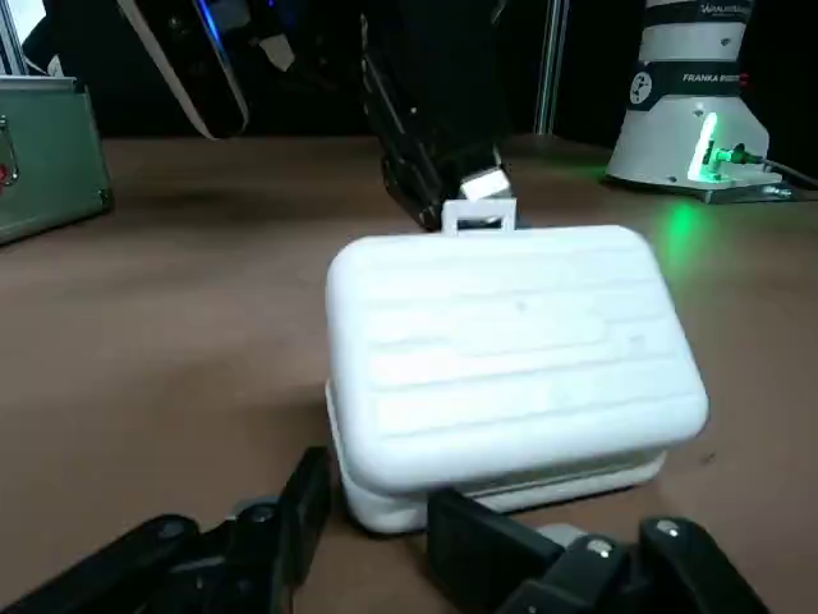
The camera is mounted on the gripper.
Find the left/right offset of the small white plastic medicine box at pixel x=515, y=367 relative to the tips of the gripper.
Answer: 3.7 centimeters right, more or less.
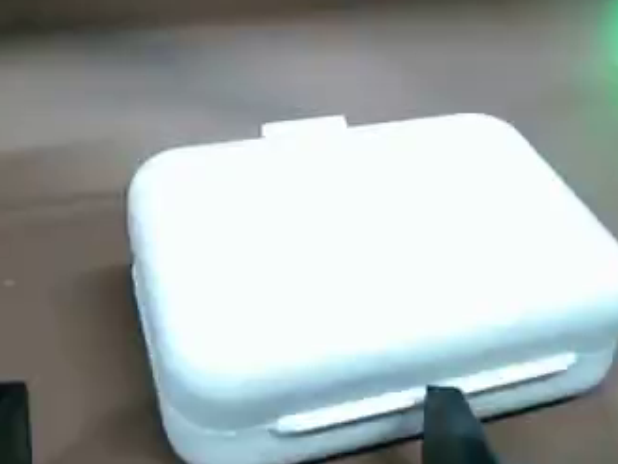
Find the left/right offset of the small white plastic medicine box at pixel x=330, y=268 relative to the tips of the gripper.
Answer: 2.1 centimeters right, more or less.
